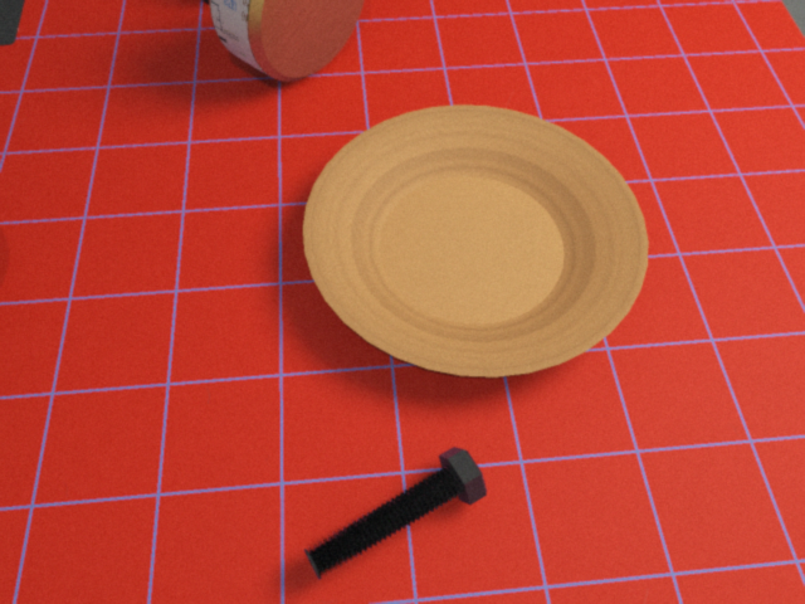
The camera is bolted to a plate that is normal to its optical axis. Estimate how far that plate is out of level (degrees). 33
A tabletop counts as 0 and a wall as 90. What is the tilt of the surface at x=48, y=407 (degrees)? 0
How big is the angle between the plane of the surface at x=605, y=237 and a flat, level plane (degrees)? 28
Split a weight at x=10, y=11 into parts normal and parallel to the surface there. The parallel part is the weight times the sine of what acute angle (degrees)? 0
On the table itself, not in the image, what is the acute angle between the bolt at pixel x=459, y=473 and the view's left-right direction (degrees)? 31
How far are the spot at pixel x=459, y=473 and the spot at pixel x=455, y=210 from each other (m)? 0.13
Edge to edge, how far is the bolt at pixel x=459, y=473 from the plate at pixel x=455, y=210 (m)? 0.03
